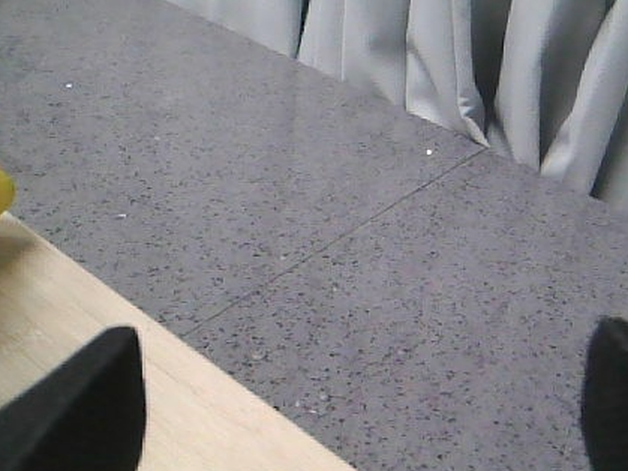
The spot at pixel (84, 273) and the spot at pixel (72, 420): which of them is farther from the lens? Return JSON.

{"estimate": "spot at pixel (84, 273)"}

What's the camera's distance to the spot at pixel (520, 165) (millimetres)? Return JSON.

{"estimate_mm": 543}

Which one is less deep in the scene, the spot at pixel (48, 402) or the spot at pixel (98, 68)? Return JSON.

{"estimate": "spot at pixel (48, 402)"}

